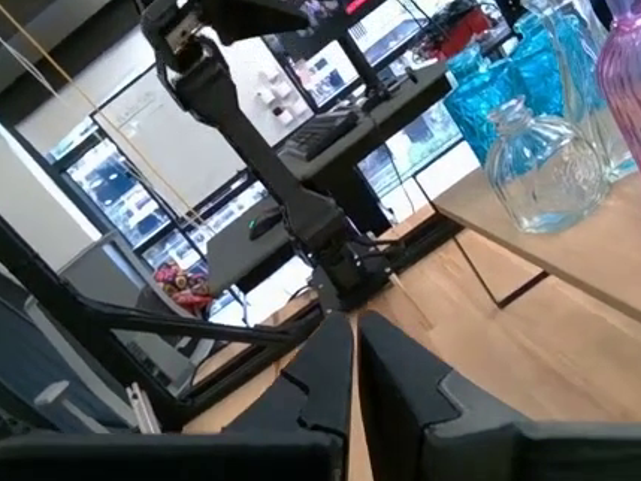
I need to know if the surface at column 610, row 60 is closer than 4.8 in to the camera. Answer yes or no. No
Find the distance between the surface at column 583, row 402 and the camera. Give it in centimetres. 37.7 cm
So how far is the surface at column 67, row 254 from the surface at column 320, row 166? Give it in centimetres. 284.6 cm
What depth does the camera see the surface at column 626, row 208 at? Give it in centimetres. 29.4 cm
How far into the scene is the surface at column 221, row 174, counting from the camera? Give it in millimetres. 3380 mm
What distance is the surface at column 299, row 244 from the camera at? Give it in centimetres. 70.6 cm
